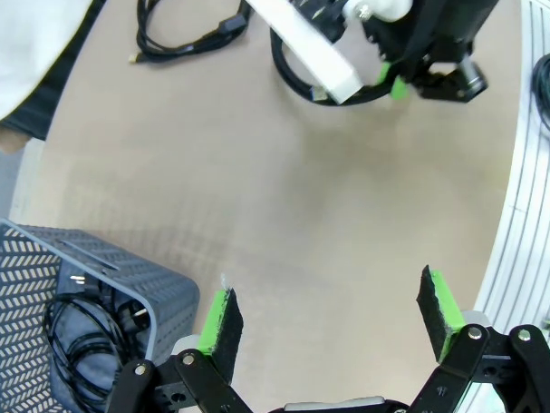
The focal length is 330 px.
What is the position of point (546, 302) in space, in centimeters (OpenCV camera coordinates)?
(48.5, 16.8, 42.4)

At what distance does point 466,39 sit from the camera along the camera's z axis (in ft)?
0.533

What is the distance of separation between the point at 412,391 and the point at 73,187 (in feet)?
1.615

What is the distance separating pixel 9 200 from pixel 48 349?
1703mm

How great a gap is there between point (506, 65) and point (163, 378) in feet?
1.520

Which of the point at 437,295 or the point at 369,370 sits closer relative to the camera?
the point at 437,295

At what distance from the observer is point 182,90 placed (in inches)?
14.37

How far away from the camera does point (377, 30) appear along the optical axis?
0.174m

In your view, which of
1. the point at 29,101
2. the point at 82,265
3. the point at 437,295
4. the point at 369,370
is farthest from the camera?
the point at 29,101

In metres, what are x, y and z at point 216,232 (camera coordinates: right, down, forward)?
(-0.064, 0.028, 0.351)

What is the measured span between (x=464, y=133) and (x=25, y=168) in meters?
2.006

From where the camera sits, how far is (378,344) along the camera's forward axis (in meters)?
0.324

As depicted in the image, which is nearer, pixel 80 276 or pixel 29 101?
pixel 80 276

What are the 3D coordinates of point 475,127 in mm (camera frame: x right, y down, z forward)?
(228, -92, 321)

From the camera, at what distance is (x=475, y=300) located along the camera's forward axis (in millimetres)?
313

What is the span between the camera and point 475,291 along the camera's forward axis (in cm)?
31.3

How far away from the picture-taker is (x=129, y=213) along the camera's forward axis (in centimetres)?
36.6

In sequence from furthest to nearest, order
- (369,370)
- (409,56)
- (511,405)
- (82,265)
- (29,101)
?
(29,101) > (369,370) > (82,265) > (409,56) > (511,405)

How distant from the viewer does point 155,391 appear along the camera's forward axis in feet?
0.283

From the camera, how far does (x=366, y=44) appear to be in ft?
1.116

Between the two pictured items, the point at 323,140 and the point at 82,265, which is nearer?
the point at 82,265

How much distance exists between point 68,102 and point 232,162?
27.1cm
